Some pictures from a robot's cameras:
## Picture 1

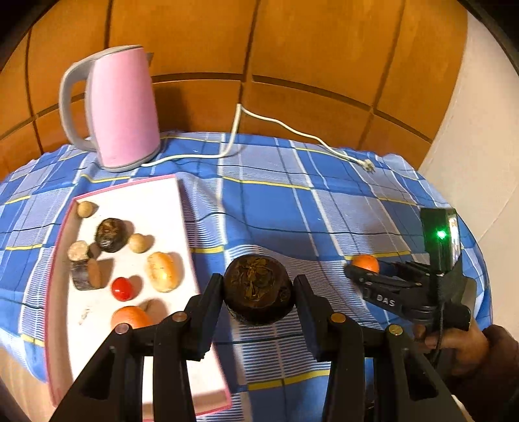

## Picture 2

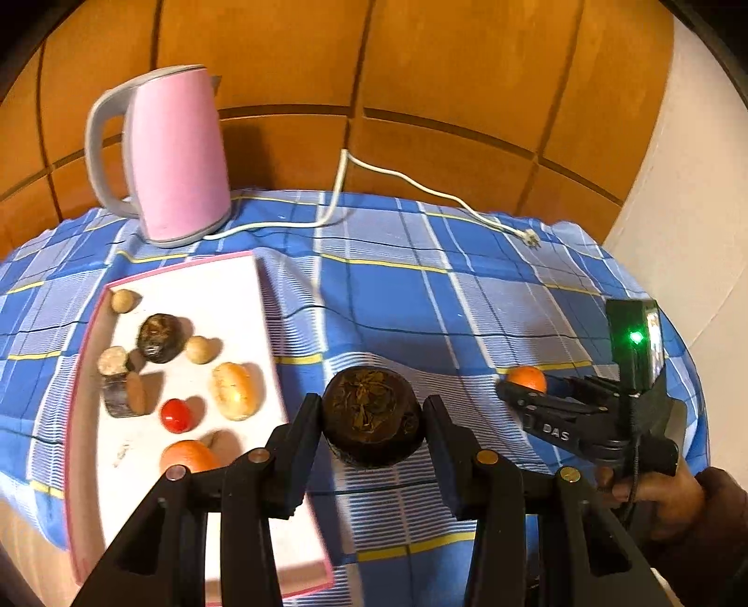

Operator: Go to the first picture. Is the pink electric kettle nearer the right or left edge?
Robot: Left
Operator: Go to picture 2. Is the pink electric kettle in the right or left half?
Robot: Left
